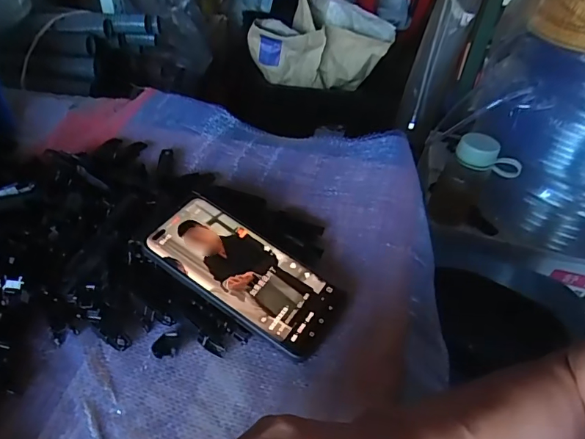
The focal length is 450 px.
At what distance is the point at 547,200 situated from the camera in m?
0.820

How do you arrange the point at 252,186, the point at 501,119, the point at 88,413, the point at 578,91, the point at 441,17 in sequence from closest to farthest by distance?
the point at 88,413, the point at 252,186, the point at 578,91, the point at 501,119, the point at 441,17

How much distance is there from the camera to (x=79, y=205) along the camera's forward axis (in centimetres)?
39.3

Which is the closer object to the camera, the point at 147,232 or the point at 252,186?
the point at 147,232

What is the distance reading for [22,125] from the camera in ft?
1.831

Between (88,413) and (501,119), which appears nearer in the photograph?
(88,413)

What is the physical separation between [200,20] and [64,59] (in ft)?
1.720

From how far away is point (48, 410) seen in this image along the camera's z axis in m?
0.286

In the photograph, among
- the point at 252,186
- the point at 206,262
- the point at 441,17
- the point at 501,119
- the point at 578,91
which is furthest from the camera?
the point at 441,17

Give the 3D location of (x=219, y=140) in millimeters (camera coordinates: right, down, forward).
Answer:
(-93, -94, 566)

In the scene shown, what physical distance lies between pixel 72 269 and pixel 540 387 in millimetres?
348

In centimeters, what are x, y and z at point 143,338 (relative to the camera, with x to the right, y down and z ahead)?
(-12.0, 9.5, 33.9)

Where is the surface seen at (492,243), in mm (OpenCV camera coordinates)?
(352, 50, 852)

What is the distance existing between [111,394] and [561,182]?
77.4 cm

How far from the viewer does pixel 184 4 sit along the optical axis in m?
1.168

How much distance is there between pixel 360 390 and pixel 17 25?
2.827 ft

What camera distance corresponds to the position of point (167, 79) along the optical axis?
1.155m

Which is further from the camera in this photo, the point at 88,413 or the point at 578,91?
the point at 578,91

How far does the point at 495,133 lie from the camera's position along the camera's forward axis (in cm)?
81.4

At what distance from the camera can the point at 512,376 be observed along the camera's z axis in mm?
320

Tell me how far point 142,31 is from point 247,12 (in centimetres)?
86.1

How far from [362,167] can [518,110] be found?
38.0cm

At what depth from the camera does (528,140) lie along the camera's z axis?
795 millimetres
